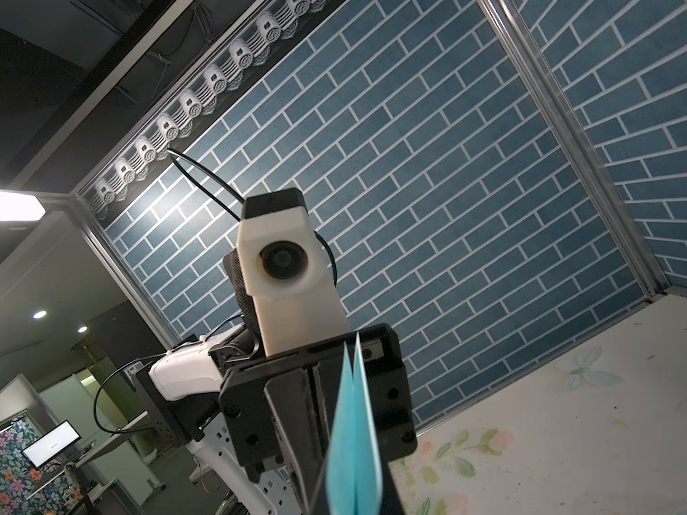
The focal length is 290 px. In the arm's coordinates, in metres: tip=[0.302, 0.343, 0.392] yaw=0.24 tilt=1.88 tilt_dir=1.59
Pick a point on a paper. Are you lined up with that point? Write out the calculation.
Paper: at (352, 446)
Where the gripper would land, going straight down: below the picture
Gap right in the picture ≈ 0.006 m
Gap up in the picture ≈ -0.021 m (as if seen from straight overhead; perspective puts the point's pixel above the landing spot)
Picture right, in the arm's axes = (cos(yaw), sin(yaw)) = (cos(0.24), sin(0.24)) = (0.971, 0.238)
Picture up, in the arm's axes = (-sin(yaw), cos(yaw)) = (-0.238, 0.971)
Move = gap right × picture right + gap up × picture up = 0.006 × (0.971, 0.238) + (-0.021) × (-0.238, 0.971) = (0.011, -0.019) m
New position = tip + move = (0.302, 0.343) + (0.011, -0.019) = (0.313, 0.324) m
Length of the move = √(0.011² + (-0.019)²) = 0.022 m
Lined up (within 0.02 m)? 0.022 ≥ 0.02, so no
